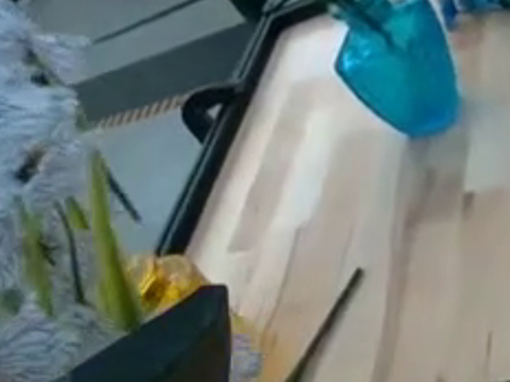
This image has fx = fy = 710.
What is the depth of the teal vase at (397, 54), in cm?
54.2
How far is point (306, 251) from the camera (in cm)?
55.6
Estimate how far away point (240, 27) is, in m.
3.04
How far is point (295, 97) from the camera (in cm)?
72.1
